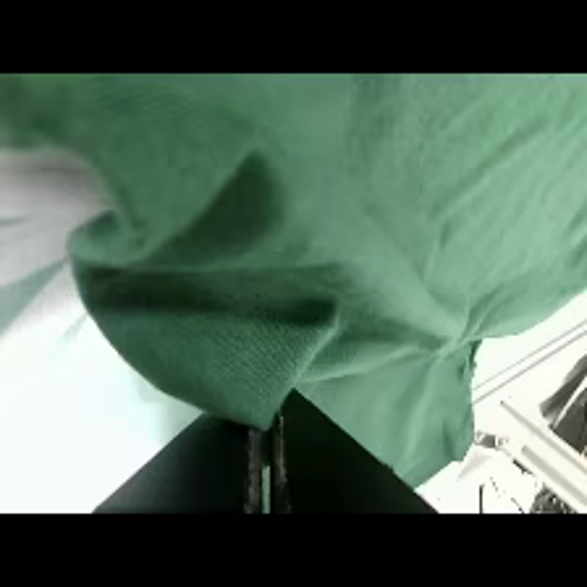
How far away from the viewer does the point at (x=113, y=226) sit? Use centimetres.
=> It's roughly 13.3 centimetres from the lens.
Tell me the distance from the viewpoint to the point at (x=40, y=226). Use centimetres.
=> I'd say 12.7 centimetres.
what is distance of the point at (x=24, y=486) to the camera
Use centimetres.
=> Roughly 17.3 centimetres from the viewpoint.
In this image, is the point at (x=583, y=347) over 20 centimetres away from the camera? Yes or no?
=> yes
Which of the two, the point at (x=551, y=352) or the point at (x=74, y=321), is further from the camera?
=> I'd go with the point at (x=551, y=352).
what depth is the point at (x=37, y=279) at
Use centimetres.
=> 13.4 centimetres or so.
